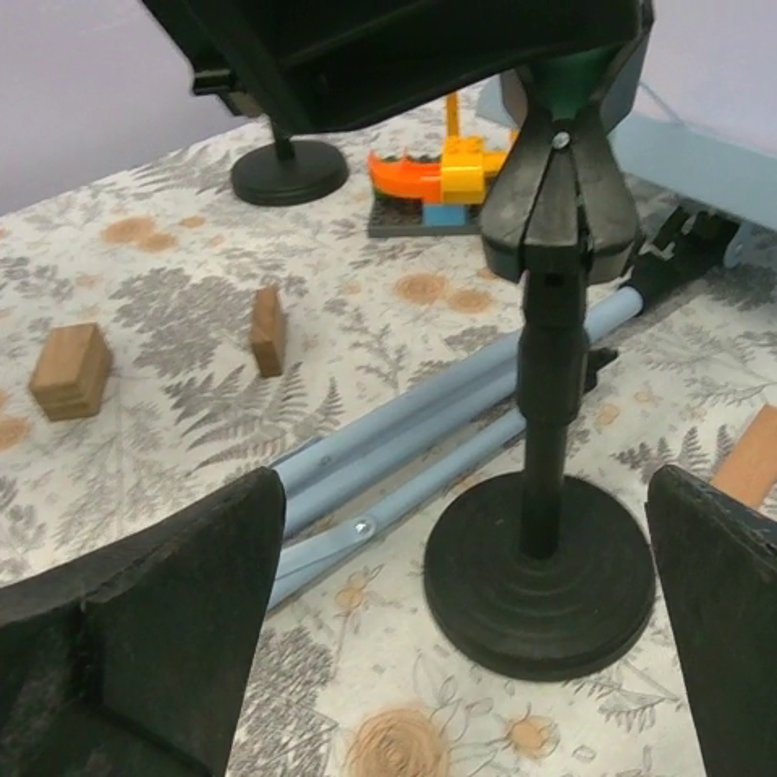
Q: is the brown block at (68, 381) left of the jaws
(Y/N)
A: Y
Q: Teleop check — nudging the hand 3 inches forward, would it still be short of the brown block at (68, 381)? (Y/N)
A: Y
